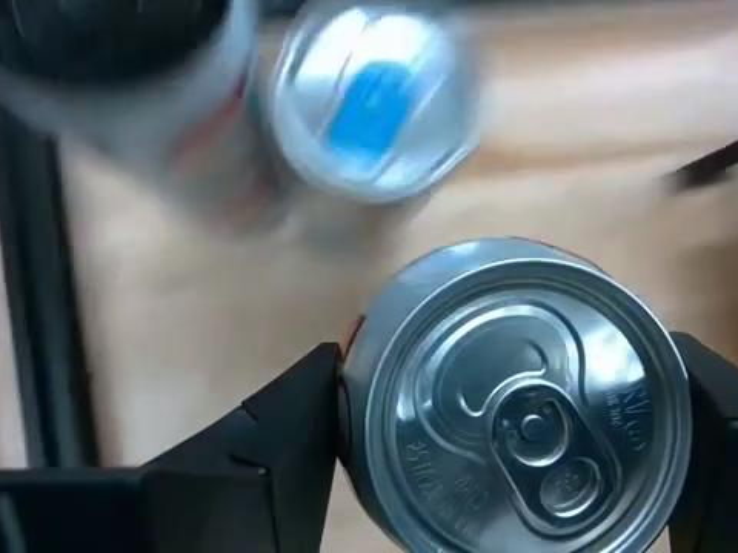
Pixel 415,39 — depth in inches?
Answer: ~5.1 inches
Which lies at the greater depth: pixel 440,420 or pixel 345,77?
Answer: pixel 345,77
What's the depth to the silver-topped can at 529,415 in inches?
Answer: ~3.1 inches
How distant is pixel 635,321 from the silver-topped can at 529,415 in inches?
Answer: ~0.9 inches
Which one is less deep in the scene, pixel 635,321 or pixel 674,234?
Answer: pixel 635,321
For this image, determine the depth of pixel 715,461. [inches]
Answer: ~2.5 inches
